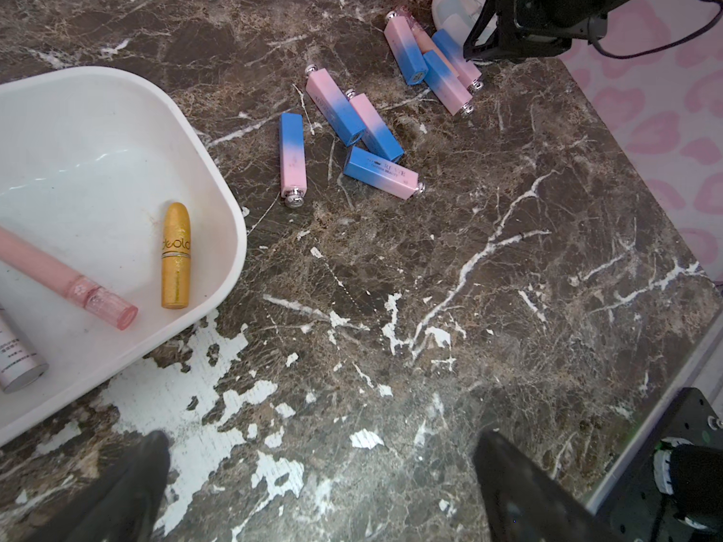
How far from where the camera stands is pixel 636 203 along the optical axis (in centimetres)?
47.0

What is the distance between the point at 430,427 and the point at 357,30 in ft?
1.285

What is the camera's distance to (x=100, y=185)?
21.9 cm

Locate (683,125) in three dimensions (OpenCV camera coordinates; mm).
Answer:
(433, -186, 489)

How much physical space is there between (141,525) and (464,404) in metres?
0.267

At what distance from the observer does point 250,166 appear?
27.4 cm

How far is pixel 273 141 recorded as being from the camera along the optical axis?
289 millimetres

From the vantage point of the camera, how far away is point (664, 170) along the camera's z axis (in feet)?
1.714

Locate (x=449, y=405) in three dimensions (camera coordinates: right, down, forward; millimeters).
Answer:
(73, 108, 291)

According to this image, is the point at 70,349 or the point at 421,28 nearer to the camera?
the point at 70,349

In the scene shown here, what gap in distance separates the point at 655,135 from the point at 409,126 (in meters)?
0.401

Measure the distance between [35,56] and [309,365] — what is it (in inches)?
12.61

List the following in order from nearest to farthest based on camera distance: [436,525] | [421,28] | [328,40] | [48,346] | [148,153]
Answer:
[48,346] → [148,153] → [436,525] → [328,40] → [421,28]

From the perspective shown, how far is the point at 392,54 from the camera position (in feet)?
1.230

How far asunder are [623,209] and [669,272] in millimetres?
91

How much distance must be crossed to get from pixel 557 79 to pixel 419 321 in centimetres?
41.1

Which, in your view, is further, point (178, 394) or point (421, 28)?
point (421, 28)

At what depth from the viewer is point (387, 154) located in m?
0.310

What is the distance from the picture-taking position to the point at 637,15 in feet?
1.550

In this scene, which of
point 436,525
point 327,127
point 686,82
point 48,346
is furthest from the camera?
point 686,82

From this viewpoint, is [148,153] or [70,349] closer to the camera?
[70,349]

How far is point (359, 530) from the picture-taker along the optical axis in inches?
9.38

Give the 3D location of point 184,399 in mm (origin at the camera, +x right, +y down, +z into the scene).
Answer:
(-124, 84, 213)
